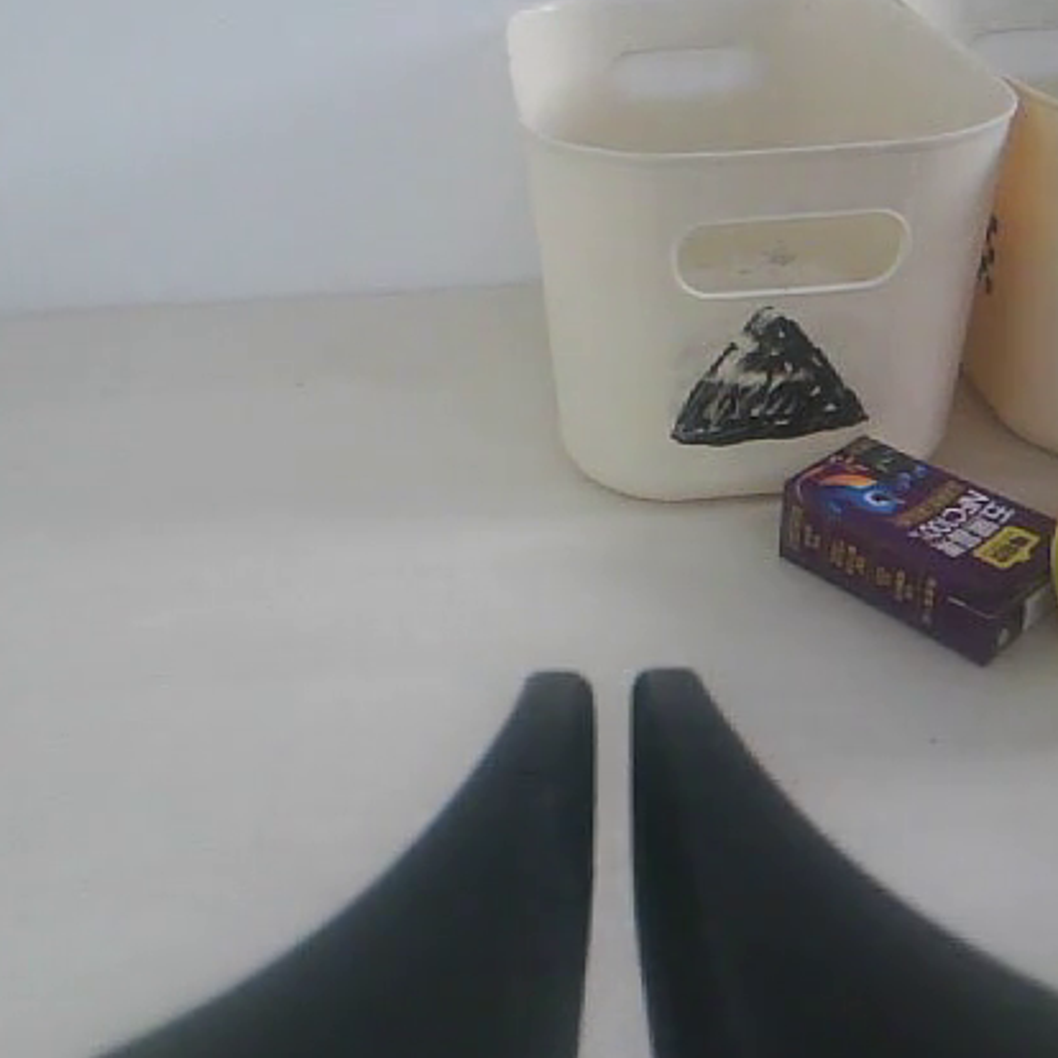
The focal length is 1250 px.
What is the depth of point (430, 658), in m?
0.411
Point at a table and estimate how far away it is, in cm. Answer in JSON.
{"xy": [190, 578], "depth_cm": 45.3}
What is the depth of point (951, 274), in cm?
44.4
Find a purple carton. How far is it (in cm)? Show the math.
Position in the image: (921, 543)
Edge pixels: (791, 479), (1038, 602)
Apparent size = √((1038 − 791)² + (602 − 479)²) = 276 px
Real size ≈ 9.4 cm
Depth = focal length × real size / apparent size = 1250 × 9.4 / 276 = 42.6 cm
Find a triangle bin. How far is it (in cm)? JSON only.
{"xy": [762, 246], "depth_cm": 46.8}
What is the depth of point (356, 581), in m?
0.448
